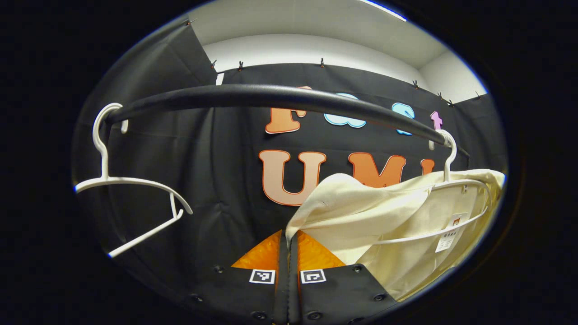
Tell me how far into the scene the cream garment seen at (x=384, y=216) sits, measured from the camera. Round it. Write numbers in words.

fourteen centimetres

Could you estimate how far the spot at pixel (x=216, y=253) is from the camera? Round it. Write numbers in words.

fifty-six centimetres

Is the black rail seen at (x=270, y=95) nearer the camera than the spot at pixel (x=309, y=130), or is it the reverse?

the black rail seen at (x=270, y=95)

For this image, is the spot at pixel (x=355, y=208) less than 20 centimetres away from the camera?

yes

From where the camera is, is the spot at pixel (x=202, y=74) the more distant one compared to the spot at pixel (x=285, y=98)?

yes

So how far away from us is the spot at pixel (x=356, y=222) in this picture? Round it. Write numbers in words.

fourteen centimetres

how far away is the spot at pixel (x=277, y=152) from the camera in this shot
Round it. Write numbers in words.

sixty-seven centimetres

